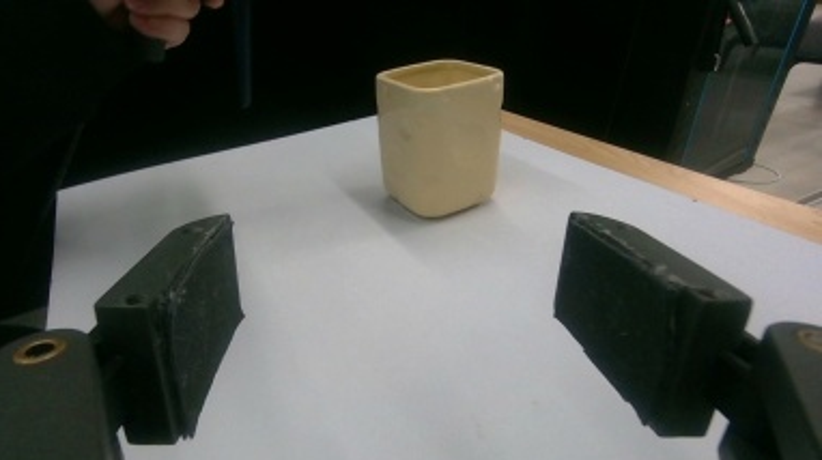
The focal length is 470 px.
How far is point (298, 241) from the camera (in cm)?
39.1
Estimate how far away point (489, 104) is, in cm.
35.7
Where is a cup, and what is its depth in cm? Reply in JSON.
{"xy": [437, 95], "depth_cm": 33.5}
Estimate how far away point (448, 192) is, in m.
0.383
